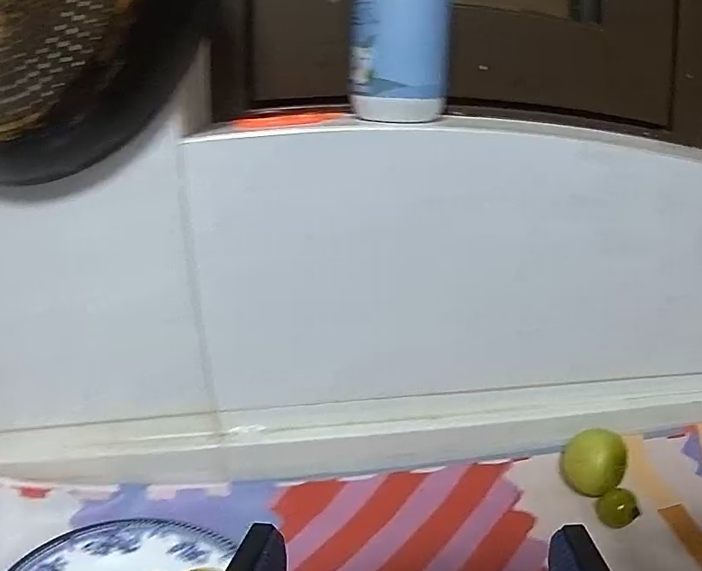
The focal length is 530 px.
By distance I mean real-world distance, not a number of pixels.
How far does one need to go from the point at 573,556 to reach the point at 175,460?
1.048 feet

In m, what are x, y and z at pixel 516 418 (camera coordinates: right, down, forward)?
(0.122, 0.096, 0.367)

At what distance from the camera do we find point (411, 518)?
1.079 ft

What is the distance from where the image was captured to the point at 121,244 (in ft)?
1.024

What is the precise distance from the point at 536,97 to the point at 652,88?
0.108 m

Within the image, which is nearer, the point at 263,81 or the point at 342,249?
the point at 342,249

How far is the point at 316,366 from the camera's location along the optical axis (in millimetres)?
353

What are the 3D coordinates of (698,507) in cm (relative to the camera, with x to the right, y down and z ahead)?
(26.3, 15.8, 31.0)

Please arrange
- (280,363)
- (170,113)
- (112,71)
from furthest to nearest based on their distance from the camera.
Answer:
(280,363) → (170,113) → (112,71)

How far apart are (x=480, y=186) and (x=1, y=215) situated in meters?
0.310

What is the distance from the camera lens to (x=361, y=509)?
1.107 feet

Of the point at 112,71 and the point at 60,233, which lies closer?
the point at 112,71

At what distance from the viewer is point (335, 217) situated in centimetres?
32.1

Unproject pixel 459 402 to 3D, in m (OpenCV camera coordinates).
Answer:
(0.079, 0.084, 0.372)

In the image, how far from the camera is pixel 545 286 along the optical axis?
34.8cm

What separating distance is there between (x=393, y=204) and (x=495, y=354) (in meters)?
0.131

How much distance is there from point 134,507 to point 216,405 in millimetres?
96

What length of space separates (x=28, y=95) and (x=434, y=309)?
285mm

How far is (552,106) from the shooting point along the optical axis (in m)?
0.374

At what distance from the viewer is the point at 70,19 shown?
0.734 feet

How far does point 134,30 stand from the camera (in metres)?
0.237

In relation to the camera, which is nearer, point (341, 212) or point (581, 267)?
point (341, 212)

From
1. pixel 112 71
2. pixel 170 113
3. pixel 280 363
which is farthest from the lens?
pixel 280 363
